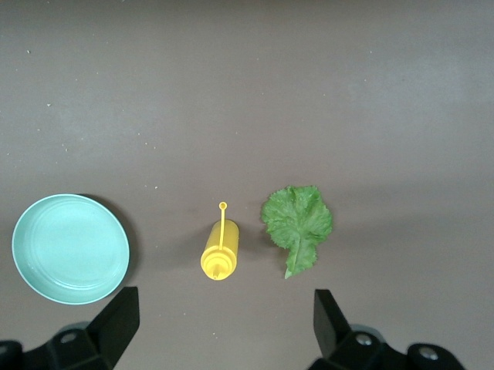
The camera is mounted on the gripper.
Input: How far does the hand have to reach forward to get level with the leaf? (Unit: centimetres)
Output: Approximately 36 centimetres.
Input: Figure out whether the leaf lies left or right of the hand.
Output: Right.
